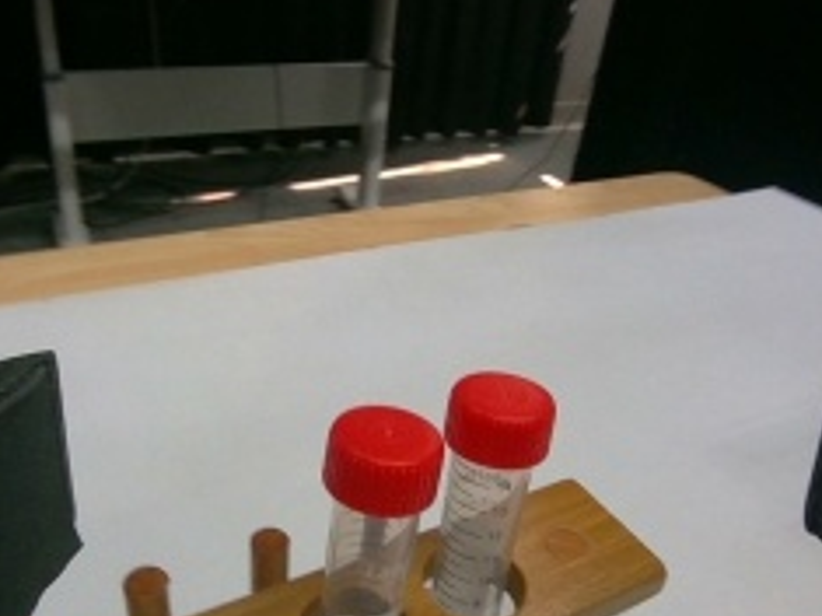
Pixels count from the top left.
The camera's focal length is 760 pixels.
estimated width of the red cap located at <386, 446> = 2.0 cm
